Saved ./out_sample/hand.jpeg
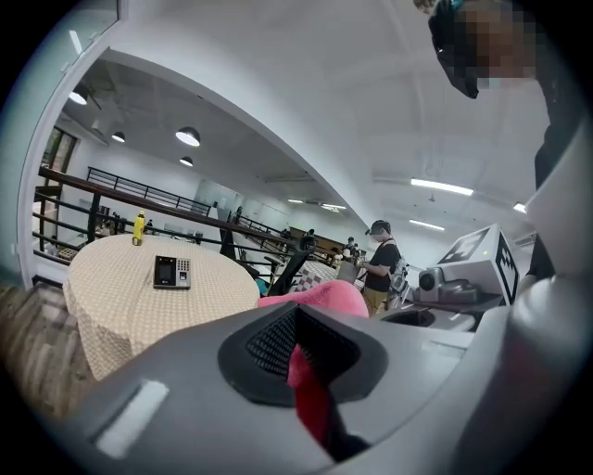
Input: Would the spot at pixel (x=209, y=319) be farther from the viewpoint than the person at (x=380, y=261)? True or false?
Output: false
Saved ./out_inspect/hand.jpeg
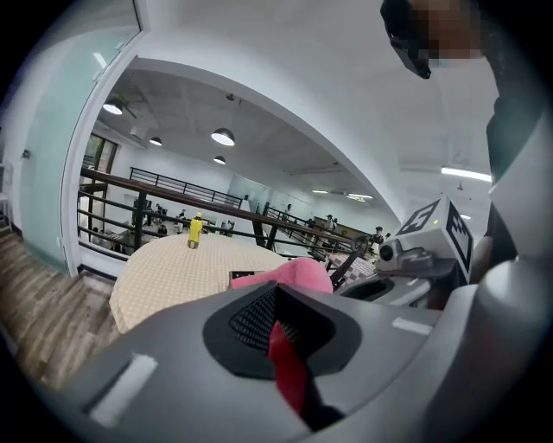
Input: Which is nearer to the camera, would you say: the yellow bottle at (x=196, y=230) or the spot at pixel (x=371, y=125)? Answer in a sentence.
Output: The yellow bottle at (x=196, y=230) is nearer the lens.
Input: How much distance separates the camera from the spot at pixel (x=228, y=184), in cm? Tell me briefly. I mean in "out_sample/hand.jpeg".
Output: Maybe 615 centimeters.
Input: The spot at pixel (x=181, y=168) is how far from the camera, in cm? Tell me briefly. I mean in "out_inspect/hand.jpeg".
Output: Roughly 532 centimeters from the viewpoint.
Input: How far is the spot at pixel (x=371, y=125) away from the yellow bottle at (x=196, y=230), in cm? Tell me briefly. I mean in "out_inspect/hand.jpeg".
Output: Close to 341 centimeters.
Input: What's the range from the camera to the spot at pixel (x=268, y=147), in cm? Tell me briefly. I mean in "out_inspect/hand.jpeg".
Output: Roughly 541 centimeters from the viewpoint.
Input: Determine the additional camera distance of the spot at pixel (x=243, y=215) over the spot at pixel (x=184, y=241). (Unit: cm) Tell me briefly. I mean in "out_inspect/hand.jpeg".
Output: Around 60 centimeters deeper.
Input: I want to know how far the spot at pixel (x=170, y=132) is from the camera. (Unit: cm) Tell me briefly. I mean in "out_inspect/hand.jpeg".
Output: 421 centimeters from the camera.
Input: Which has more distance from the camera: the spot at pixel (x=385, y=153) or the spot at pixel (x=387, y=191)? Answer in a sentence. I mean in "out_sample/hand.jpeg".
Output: My answer is the spot at pixel (x=387, y=191).
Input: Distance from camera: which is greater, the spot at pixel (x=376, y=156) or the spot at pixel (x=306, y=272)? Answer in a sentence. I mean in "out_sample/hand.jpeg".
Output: I think the spot at pixel (x=376, y=156).
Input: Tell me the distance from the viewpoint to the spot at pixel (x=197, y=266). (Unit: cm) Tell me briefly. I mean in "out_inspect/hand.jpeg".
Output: Roughly 55 centimeters.
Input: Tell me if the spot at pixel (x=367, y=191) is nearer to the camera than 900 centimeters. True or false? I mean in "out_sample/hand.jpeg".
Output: true
